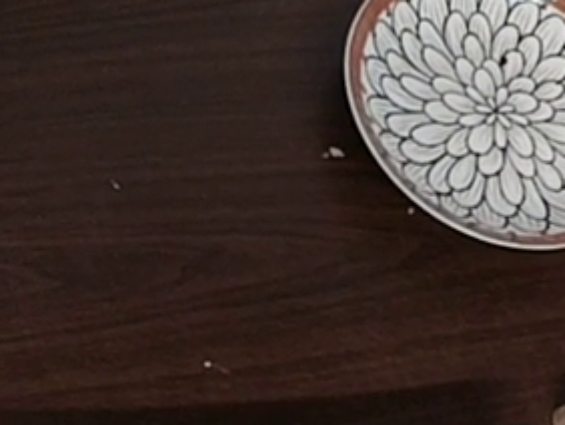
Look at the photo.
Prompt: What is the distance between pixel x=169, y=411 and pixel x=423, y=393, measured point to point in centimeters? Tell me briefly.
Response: roughly 13.2 centimetres

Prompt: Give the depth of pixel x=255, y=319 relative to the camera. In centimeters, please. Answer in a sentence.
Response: Pixel x=255, y=319 sits about 34.7 centimetres away.

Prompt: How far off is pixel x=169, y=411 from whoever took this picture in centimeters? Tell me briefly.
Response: Around 32.4 centimetres.

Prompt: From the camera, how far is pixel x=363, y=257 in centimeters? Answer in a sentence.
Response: It's roughly 36.7 centimetres from the lens.

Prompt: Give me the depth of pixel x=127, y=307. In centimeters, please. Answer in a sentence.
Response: Its depth is about 34.2 centimetres.

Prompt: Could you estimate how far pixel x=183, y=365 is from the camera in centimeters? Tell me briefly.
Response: Maybe 33.4 centimetres.

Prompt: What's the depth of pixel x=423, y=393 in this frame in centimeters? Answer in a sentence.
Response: I'd say 34.1 centimetres.

